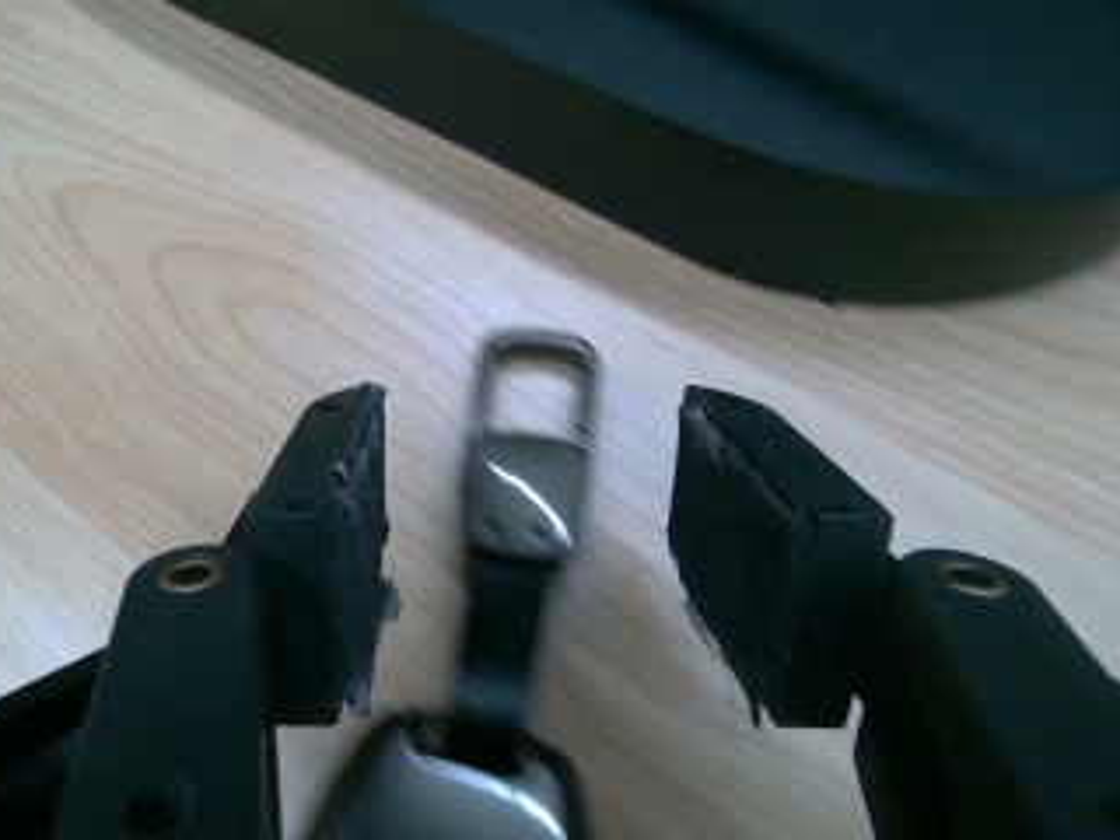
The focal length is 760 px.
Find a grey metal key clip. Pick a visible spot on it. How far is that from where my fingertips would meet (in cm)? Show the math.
Where the fingertips would meet: pixel (527, 464), depth ≈ 11.2 cm
Grey metal key clip: pixel (523, 467), depth ≈ 12.2 cm
Ahead = object depth - fingertip depth = 12.2 - 11.2 = 1.0 cm
Right of the fingertips ≈ 0.0 cm
Down from the fingertips ≈ 0.1 cm
Straight-line distance = √(ahead² + right² + down²) = √(1.0² + 0.0² + 0.1²) = 1.0 cm
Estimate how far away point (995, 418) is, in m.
0.130
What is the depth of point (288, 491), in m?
0.075
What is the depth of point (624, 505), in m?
0.125
